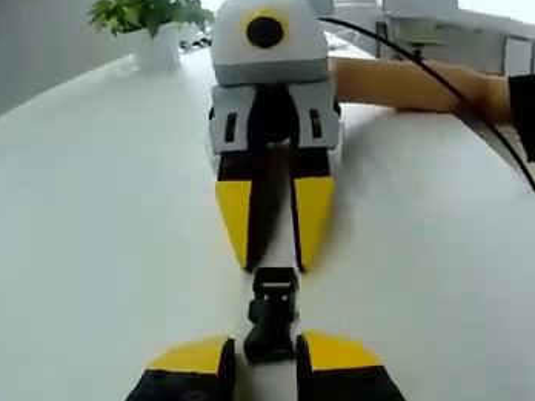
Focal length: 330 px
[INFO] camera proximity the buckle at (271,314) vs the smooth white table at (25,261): The buckle
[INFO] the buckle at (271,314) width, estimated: 2.0 centimetres
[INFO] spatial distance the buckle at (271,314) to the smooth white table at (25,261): 18.2 centimetres
